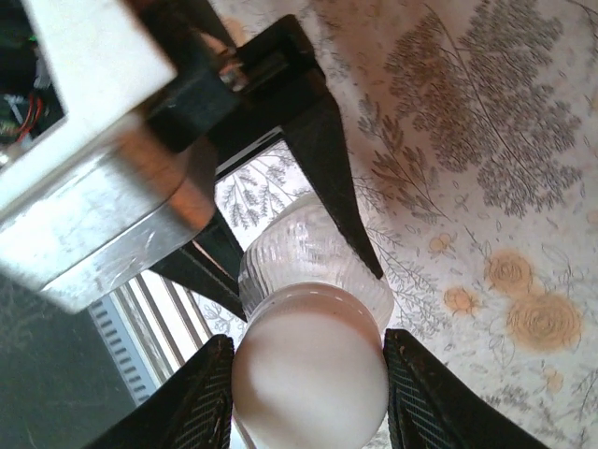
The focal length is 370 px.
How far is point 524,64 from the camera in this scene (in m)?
0.23

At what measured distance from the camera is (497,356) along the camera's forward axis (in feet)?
0.87

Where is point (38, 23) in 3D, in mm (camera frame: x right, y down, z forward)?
(-41, -32, 57)

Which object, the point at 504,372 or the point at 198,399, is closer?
the point at 198,399

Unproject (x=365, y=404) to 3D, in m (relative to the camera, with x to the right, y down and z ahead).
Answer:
(0.016, 0.043, 0.087)

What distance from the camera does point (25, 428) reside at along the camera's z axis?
1.461 ft

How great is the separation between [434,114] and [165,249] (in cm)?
23.4

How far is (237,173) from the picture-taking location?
12.18 inches

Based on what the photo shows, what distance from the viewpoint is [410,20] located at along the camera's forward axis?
24.9 cm

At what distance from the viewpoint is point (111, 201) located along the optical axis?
0.06 metres

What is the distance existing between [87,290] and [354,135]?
0.23 m

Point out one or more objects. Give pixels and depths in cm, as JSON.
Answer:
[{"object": "white cap", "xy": [307, 375], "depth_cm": 8.8}]

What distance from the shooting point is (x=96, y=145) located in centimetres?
6.0

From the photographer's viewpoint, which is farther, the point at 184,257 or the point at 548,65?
the point at 548,65

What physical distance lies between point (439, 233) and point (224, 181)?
0.18m

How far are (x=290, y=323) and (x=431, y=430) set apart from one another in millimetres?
38

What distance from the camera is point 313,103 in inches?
4.61

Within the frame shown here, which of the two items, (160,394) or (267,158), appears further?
(267,158)
